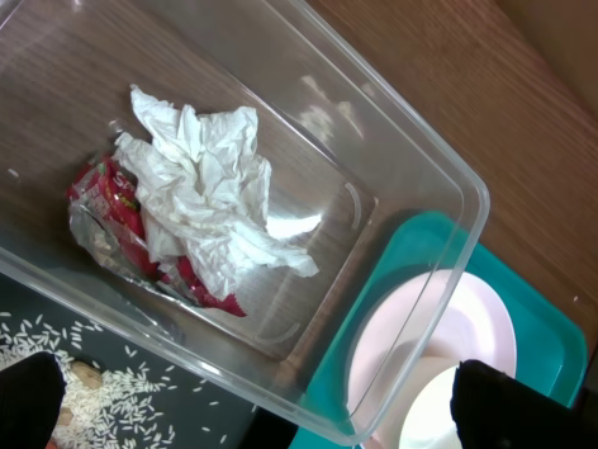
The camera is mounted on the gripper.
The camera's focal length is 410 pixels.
Find the left/right offset of the white napkin at x=202, y=173 relative to the tips of the gripper. Answer: left 1.4 in
How far forward of the tool tip is the white napkin at x=202, y=173, along the tool axis? Answer: 7.3 in
